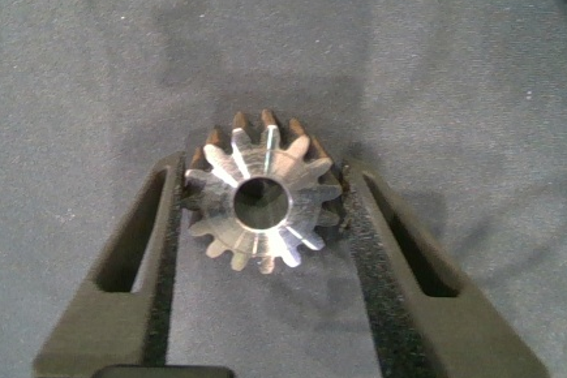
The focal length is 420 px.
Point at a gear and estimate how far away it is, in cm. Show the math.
Location: (262, 193)
Opposite edges: (206, 235), (321, 149)
Span in the image = √((321 - 206)² + (235 - 149)²) = 144 px
True span ≈ 3.9 cm
Depth = focal length · true span / span in the image = 420 · 3.9 / 144 = 11.4 cm
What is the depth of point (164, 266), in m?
0.085
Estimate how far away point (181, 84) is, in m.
0.128
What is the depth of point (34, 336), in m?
0.162
